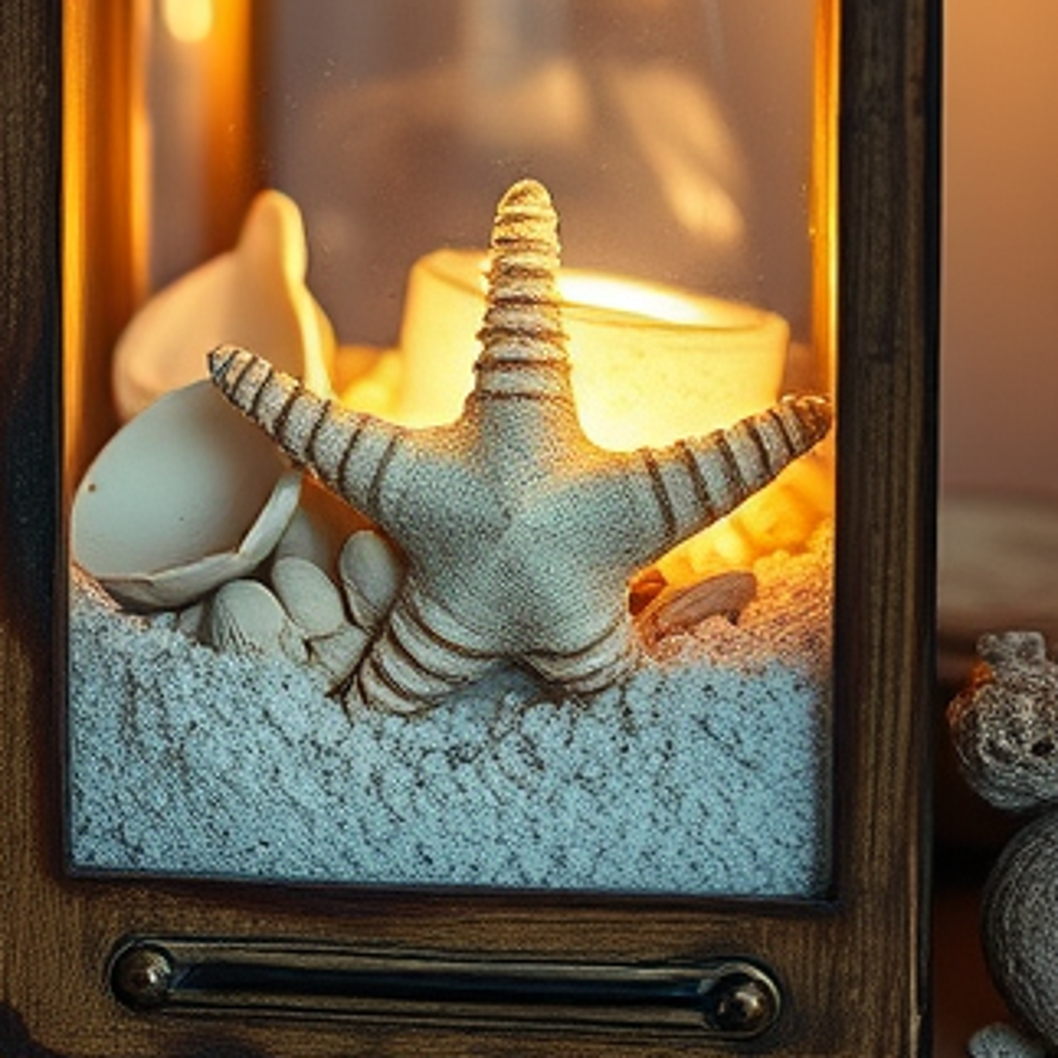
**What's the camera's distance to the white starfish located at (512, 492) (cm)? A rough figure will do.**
About 83 centimeters

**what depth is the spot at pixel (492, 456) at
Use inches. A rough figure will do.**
About 33 inches

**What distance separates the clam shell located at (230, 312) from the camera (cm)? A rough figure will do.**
About 86 centimeters

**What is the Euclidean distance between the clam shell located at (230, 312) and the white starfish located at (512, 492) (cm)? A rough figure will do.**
About 6 centimeters

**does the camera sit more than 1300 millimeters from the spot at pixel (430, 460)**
No

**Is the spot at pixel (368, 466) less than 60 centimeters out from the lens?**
No

